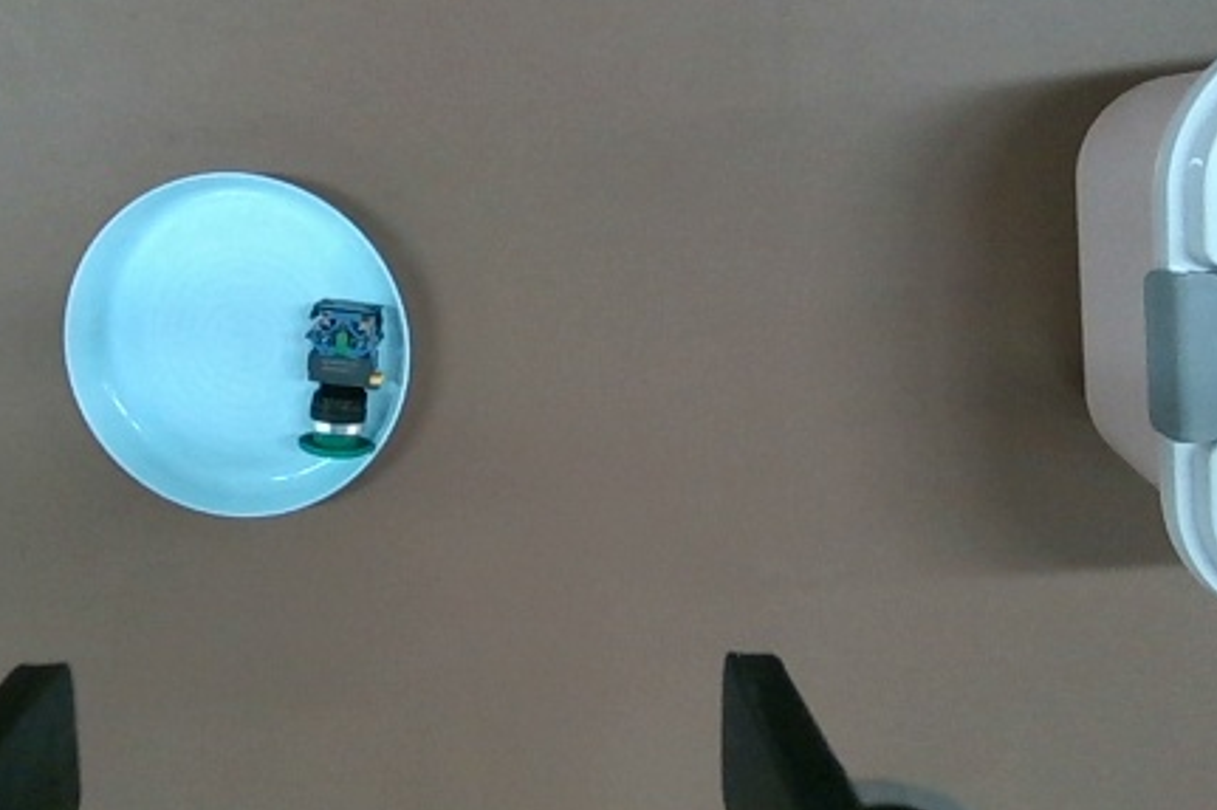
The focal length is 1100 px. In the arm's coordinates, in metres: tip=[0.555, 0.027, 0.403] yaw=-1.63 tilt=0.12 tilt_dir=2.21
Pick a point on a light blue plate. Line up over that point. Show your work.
Light blue plate: at (199, 286)
Spot straight below the gripper: (529, 250)
Offset right in the picture ≈ -0.176 m
Offset up in the picture ≈ -0.017 m
Picture right, in the arm's axes = (cos(yaw), sin(yaw)) = (cos(-1.63), sin(-1.63)) = (-0.059, -0.998)
Picture up, in the arm's axes = (-sin(yaw), cos(yaw)) = (0.998, -0.059)
Move = offset right × picture right + offset up × picture up = -0.176 × (-0.059, -0.998) + (-0.017) × (0.998, -0.059) = (-0.007, 0.177) m
New position = tip + move = (0.555, 0.027) + (-0.007, 0.177) = (0.548, 0.204) m
Length of the move = √((-0.007)² + 0.177²) = 0.177 m
Lined up before the move (within 0.02 m)? 0.177 ≥ 0.02, so no
